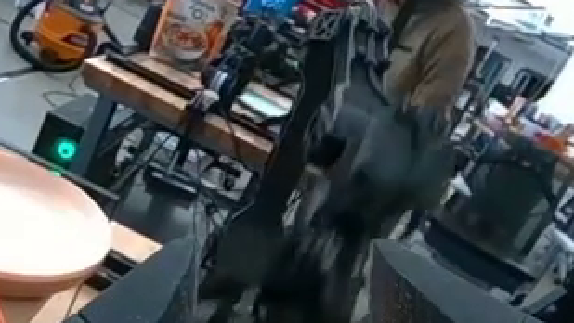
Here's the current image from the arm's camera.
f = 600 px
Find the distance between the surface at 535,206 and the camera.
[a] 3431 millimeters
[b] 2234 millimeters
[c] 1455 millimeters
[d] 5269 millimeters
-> [a] 3431 millimeters
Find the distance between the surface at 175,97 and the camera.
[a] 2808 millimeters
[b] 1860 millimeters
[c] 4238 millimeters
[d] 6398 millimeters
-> [b] 1860 millimeters
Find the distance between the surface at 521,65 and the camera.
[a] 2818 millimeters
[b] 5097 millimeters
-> [b] 5097 millimeters
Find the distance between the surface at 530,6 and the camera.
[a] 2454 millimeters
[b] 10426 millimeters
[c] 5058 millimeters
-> [c] 5058 millimeters
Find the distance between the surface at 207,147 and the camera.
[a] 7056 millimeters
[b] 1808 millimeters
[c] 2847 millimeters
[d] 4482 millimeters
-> [b] 1808 millimeters
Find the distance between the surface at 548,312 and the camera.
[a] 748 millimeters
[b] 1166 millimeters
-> [a] 748 millimeters
